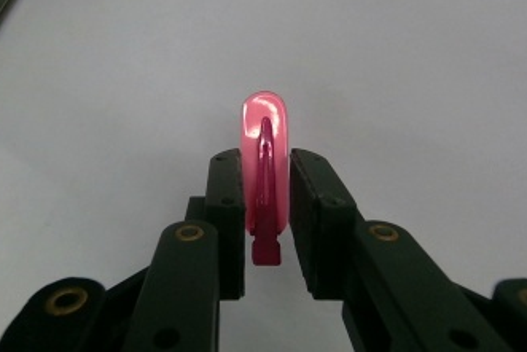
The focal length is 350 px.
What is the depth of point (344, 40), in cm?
14.5
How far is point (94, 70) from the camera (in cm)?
15.4
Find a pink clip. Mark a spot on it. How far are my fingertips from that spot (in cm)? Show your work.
Where the fingertips would meet: pixel (265, 180), depth ≈ 11.2 cm
Pink clip: pixel (265, 126), depth ≈ 9.4 cm
Forward = object depth − fingertip depth = 9.4 − 11.2 = -1.8 cm
Right of the fingertips ≈ -0.2 cm
Down from the fingertips ≈ -1.6 cm
Straight-line distance = √(forward² + right² + down²) = √((-1.8)² + (-0.2)² + (-1.6)²) = 2.4 cm
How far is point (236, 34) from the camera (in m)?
0.15
